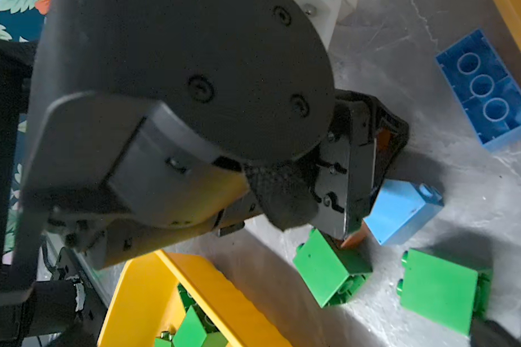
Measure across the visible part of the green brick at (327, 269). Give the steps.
Actual size: about 3.5 cm
Opposite edges: (311, 292), (343, 250)
Size in the image = sqrt((343 - 311)^2 + (292 - 250)^2) = 53 px
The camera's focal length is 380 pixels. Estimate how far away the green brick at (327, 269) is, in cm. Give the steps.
Distance from the camera = focal length * actual size / size in the image = 380 * 3.5 / 53 = 25.1 cm
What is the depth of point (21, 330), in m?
0.451
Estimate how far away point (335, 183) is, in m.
0.183
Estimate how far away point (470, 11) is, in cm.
26.1
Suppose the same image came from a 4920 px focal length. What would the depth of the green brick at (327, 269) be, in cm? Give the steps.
Distance from the camera = focal length * actual size / size in the image = 4920 * 3.5 / 53 = 324.9 cm
